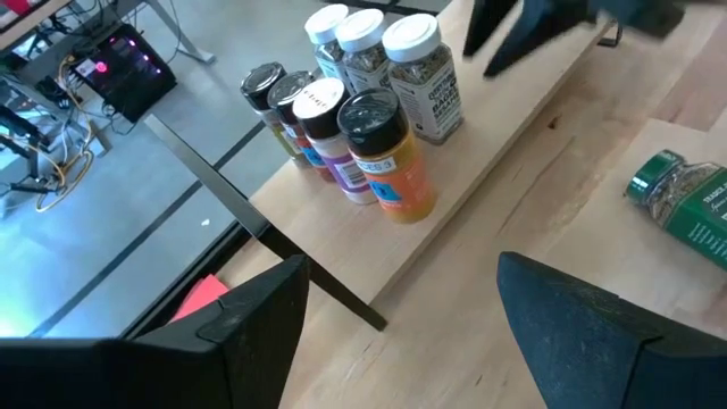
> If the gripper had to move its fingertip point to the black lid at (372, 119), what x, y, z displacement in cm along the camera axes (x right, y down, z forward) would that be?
(-0.6, -7.5, 12.5)
